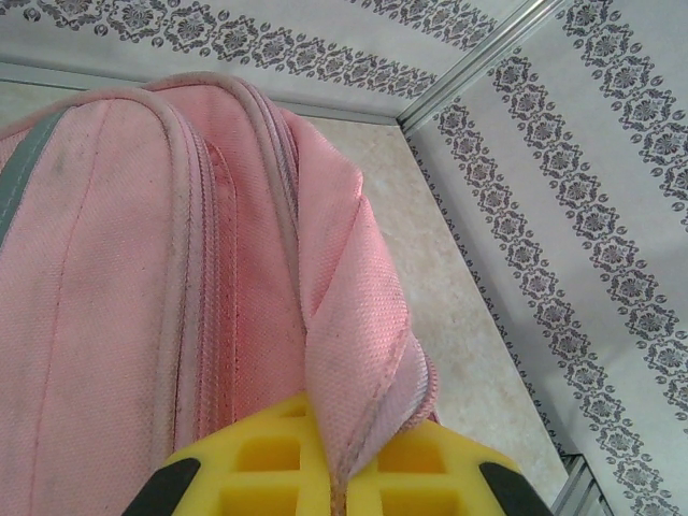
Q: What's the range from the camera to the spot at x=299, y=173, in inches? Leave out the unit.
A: 4.4
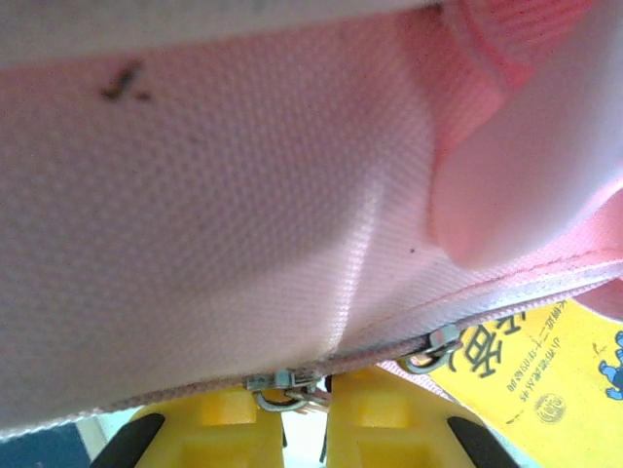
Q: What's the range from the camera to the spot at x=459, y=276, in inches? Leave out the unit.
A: 2.8
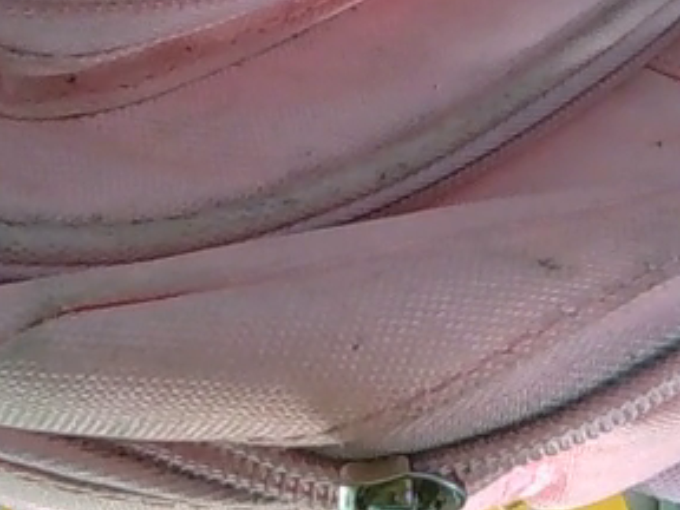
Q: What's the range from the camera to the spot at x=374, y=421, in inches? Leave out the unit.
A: 4.0
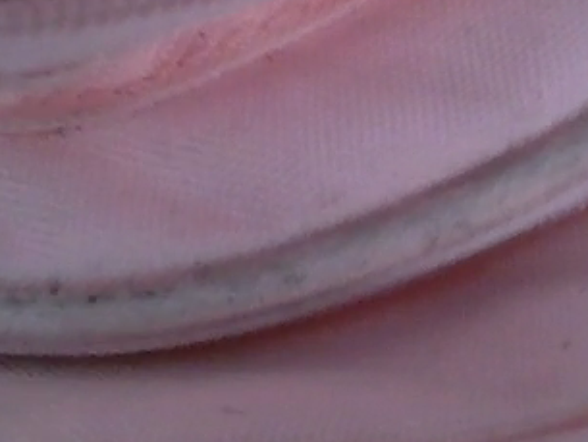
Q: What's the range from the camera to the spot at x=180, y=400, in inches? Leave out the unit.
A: 3.0
